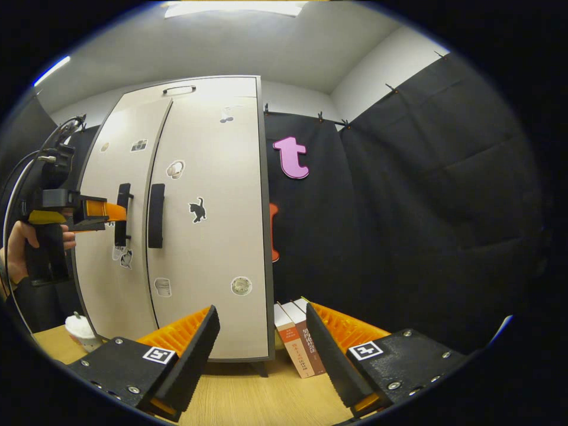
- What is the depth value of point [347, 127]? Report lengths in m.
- 1.179 meters
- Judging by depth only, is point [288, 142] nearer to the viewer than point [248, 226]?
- nope
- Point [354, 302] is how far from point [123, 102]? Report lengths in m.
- 1.466 meters
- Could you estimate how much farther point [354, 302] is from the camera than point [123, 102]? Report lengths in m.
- 0.510 meters
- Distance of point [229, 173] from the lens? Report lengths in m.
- 0.403 meters
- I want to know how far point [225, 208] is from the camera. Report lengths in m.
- 0.383 meters
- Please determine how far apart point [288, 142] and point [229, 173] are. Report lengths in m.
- 0.719 meters
